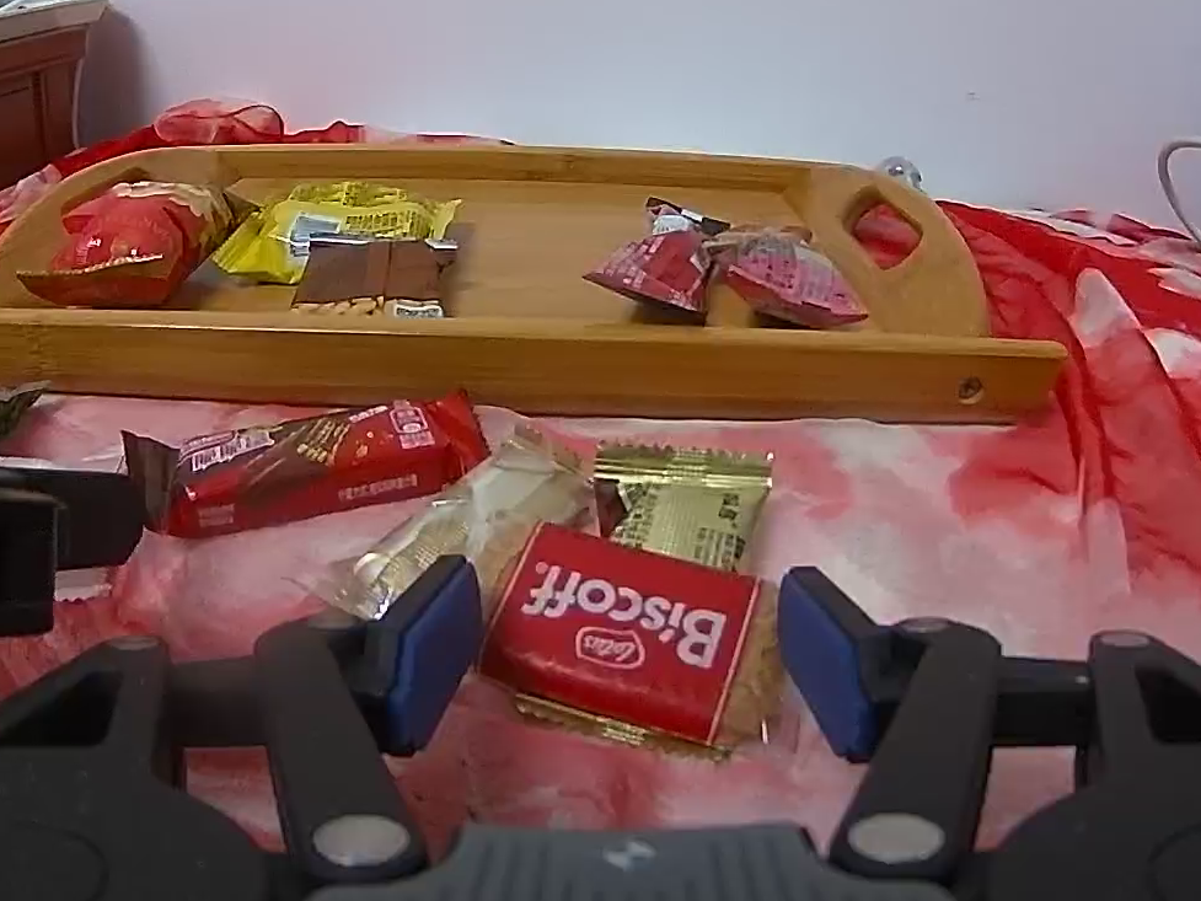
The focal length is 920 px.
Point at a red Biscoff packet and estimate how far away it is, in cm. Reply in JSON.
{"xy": [630, 643], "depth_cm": 15.9}
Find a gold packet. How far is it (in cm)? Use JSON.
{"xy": [686, 514], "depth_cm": 19.7}
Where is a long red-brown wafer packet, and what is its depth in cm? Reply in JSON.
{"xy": [310, 477], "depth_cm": 20.7}
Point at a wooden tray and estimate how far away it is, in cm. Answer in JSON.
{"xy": [446, 360], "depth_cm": 25.0}
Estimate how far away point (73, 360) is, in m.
0.246
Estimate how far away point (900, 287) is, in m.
0.322
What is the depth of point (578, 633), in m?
0.160
